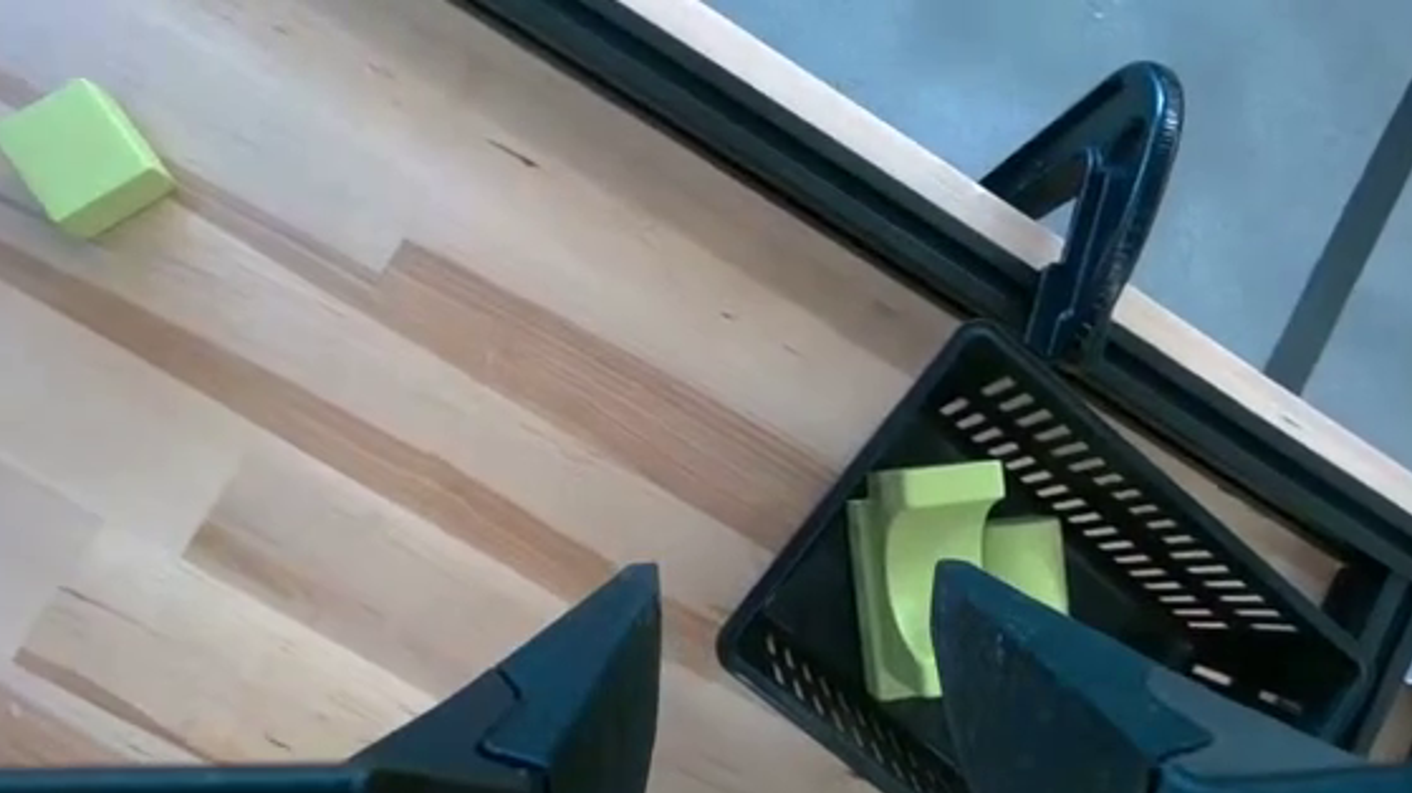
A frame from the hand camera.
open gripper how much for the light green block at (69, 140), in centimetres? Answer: 3.1 centimetres
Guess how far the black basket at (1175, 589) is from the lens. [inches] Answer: 10.2 inches
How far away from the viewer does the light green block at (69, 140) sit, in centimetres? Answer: 22.3 centimetres
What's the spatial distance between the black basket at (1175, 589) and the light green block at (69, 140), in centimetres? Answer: 35.0 centimetres
